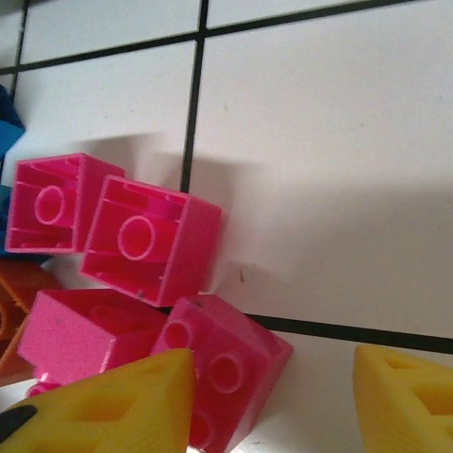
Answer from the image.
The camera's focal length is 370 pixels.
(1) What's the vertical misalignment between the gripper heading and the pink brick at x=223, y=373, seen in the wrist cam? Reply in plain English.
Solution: Move 0.1 cm down.
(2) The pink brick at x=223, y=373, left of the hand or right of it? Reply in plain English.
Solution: left
